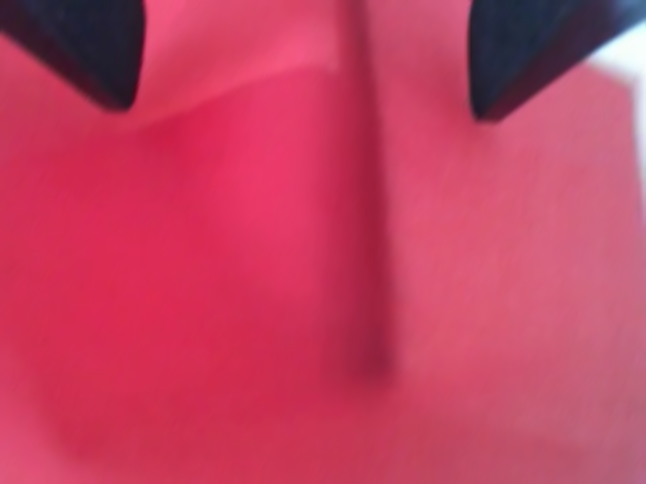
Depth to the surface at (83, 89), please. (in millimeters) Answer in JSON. {"answer_mm": 109}
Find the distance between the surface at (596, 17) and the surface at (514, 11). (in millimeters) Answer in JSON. {"answer_mm": 17}
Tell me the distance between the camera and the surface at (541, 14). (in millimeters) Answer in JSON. {"answer_mm": 87}
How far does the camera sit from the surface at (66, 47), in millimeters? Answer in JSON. {"answer_mm": 93}
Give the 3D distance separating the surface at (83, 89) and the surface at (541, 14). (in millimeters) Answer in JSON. {"answer_mm": 68}
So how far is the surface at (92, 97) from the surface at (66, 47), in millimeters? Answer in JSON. {"answer_mm": 20}
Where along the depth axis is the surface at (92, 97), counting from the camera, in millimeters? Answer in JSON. {"answer_mm": 113}
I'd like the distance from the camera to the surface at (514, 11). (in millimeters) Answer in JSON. {"answer_mm": 96}
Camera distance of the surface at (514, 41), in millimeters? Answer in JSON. {"answer_mm": 96}
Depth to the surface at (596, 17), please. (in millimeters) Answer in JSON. {"answer_mm": 81}
